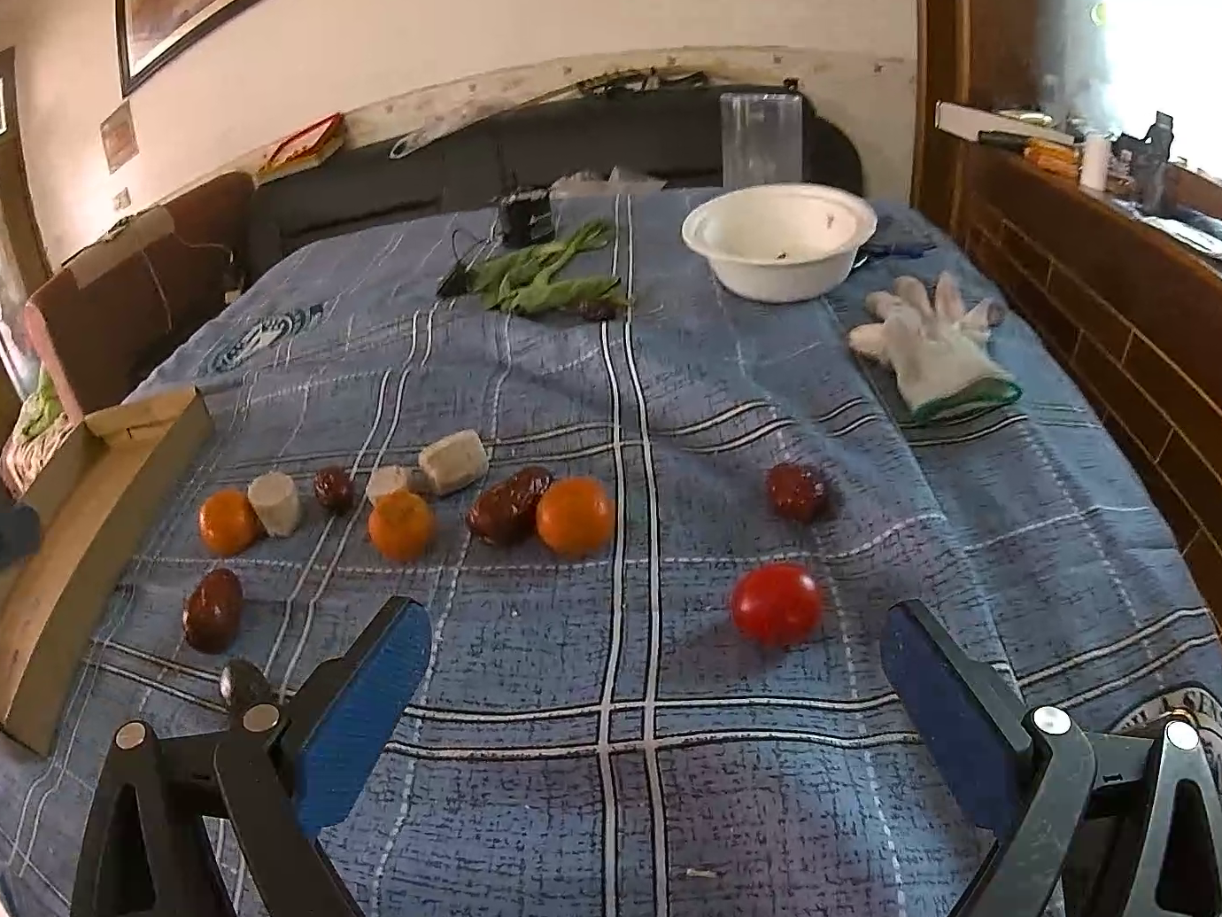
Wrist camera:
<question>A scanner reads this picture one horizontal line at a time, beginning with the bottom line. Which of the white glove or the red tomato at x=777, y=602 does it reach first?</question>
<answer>the red tomato</answer>
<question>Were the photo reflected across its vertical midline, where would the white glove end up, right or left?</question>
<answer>left</answer>
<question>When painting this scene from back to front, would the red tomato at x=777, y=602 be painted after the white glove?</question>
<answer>yes</answer>
